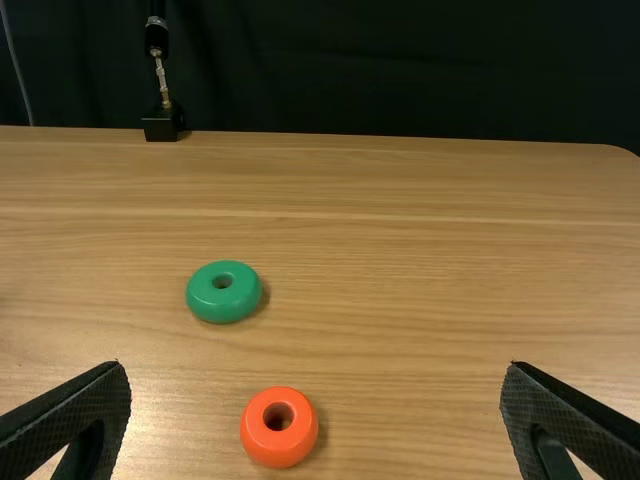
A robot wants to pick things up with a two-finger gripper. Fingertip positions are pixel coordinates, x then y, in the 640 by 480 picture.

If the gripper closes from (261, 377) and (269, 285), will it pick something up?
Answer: No

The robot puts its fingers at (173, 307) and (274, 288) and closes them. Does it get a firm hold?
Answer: Yes

